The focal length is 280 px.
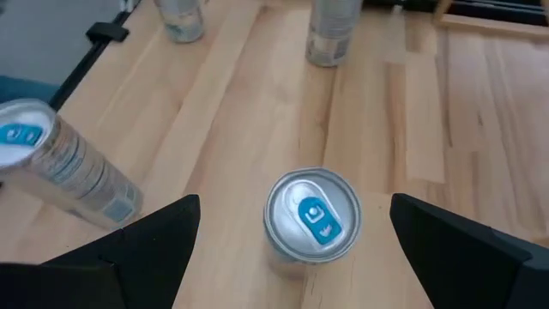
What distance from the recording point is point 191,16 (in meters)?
0.376

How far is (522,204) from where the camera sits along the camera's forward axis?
0.292m

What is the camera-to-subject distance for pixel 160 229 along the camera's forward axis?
7.7cm

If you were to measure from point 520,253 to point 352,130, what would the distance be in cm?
28.1

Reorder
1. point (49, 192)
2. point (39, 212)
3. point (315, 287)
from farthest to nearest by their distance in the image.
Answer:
point (39, 212) → point (315, 287) → point (49, 192)

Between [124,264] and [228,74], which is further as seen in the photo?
[228,74]

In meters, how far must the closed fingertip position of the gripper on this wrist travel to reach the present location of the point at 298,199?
0.042

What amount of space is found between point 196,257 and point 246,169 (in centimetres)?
10.2

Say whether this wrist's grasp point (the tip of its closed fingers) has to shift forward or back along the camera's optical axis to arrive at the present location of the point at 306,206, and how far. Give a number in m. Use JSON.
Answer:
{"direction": "forward", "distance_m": 0.040}

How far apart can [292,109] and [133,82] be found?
21.5cm

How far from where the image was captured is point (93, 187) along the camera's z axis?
0.214 metres

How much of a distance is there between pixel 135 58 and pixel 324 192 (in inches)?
14.24

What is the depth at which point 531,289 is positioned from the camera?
0.182 feet

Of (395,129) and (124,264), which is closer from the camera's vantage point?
(124,264)

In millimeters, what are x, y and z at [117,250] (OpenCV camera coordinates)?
(-36, 22, 63)

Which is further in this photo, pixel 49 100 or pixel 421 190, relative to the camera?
pixel 49 100

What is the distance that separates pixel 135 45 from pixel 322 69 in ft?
0.903

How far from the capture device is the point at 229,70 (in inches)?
14.96

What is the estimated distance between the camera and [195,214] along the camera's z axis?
0.101m

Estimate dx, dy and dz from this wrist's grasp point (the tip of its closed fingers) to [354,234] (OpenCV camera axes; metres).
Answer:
(0.031, 0.022, 0.033)

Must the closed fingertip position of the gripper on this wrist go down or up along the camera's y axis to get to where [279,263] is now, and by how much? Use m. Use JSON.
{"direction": "down", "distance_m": 0.083}

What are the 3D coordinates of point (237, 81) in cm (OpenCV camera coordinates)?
(-4.8, -9.8, 37.1)

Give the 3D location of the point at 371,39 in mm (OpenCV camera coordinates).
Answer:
(147, -174, 413)

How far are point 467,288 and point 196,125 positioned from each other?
30.9 centimetres

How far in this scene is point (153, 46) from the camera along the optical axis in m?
0.403

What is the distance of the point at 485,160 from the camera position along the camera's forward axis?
0.317 meters

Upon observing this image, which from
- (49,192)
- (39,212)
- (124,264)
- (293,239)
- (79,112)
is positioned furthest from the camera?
(79,112)
